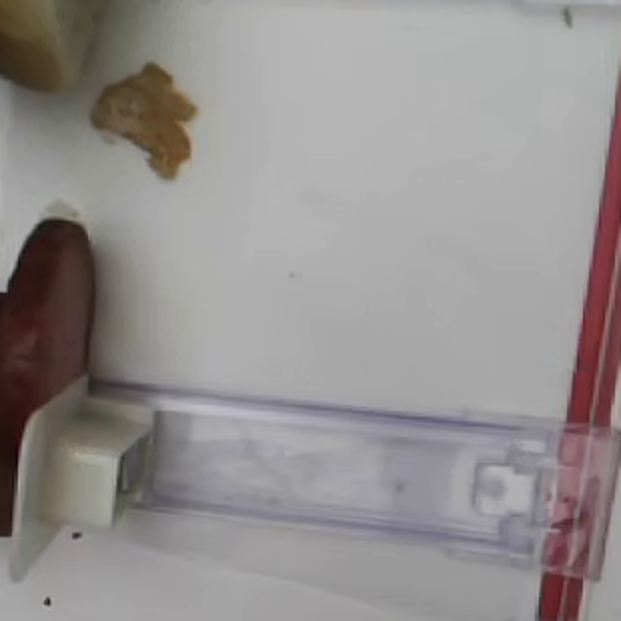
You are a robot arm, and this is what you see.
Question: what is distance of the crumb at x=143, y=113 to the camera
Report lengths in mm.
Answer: 241 mm

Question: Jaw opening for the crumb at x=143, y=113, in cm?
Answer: 2.4 cm

